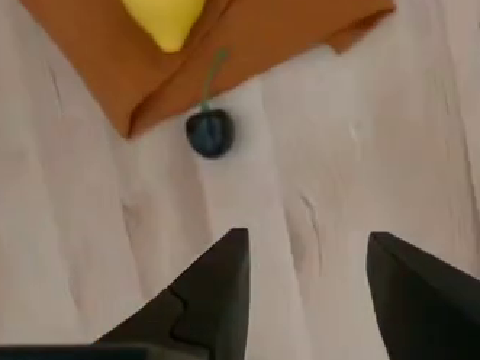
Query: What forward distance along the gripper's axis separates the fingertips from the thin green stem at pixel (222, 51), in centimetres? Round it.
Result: That'd be 15 cm.
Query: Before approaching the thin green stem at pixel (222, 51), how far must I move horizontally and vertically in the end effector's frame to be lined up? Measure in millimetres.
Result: You'd move 29 mm to the left and 28 mm up.
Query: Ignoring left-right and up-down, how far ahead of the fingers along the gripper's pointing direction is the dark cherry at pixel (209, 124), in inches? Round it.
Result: 5 in forward.
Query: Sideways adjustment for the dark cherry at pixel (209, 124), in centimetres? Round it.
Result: Probably 4 cm to the left.
